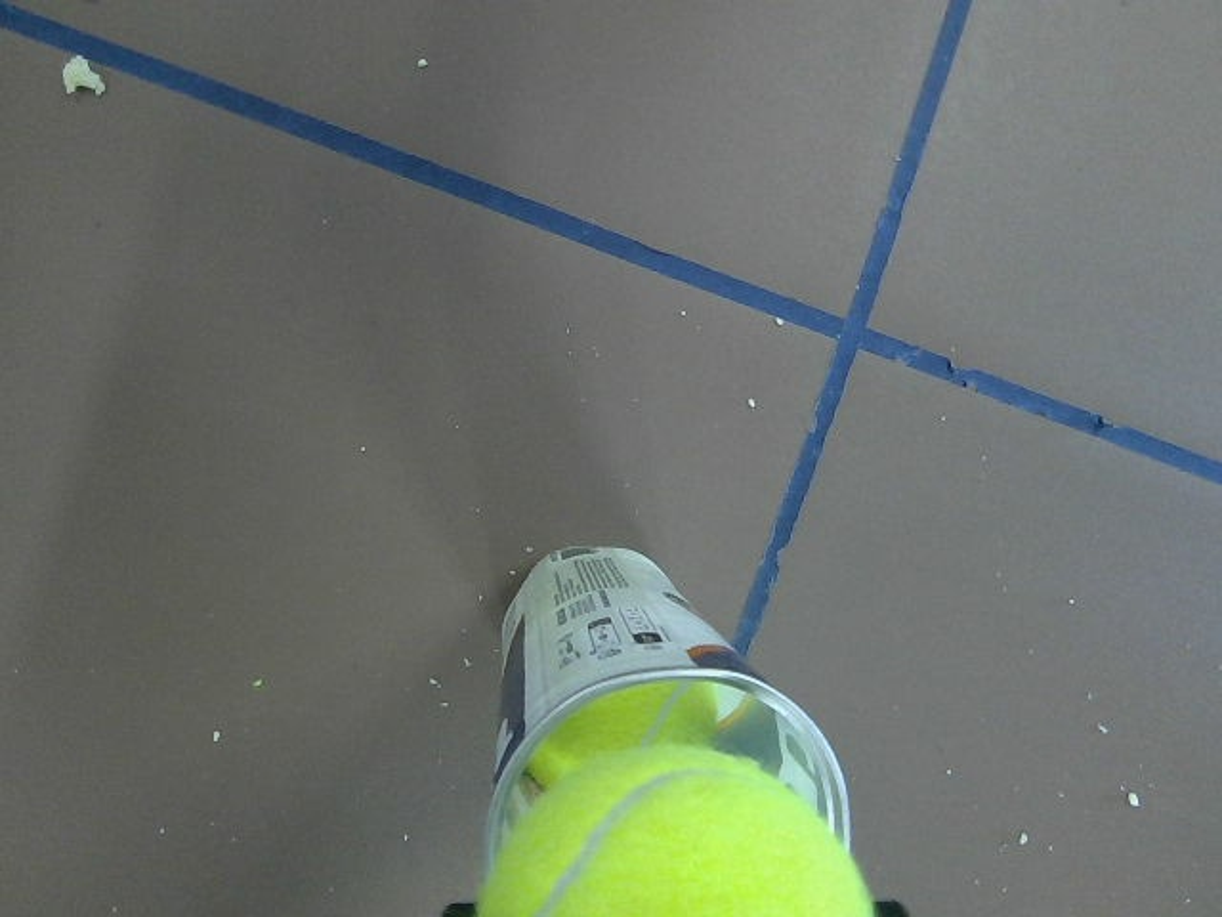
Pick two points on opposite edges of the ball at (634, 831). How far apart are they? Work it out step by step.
True span ≈ 5.9 cm
Opposite edges: (512, 831), (829, 831)
Span in the image = 829 - 512 = 317 px
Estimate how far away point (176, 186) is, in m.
0.367
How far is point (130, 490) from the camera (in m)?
0.372
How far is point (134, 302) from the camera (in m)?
0.368
